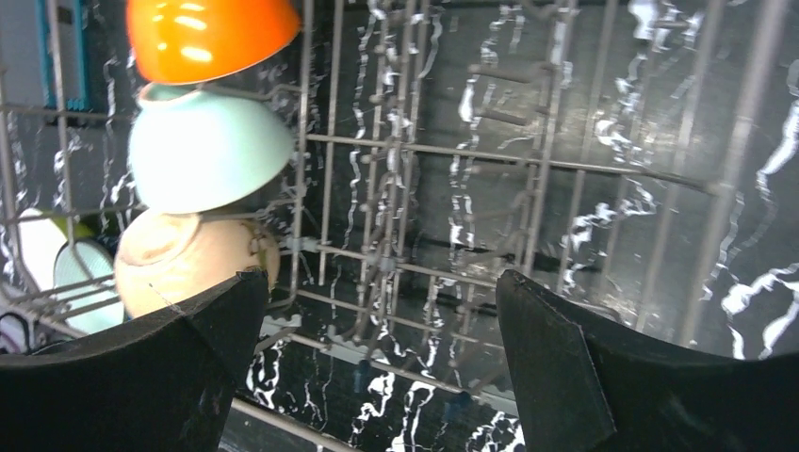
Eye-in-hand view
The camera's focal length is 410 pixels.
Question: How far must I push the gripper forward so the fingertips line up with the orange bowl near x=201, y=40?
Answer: roughly 6.7 inches

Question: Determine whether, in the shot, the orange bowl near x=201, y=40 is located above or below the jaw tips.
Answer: above

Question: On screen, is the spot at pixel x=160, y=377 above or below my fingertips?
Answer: below

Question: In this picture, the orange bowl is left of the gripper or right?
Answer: left

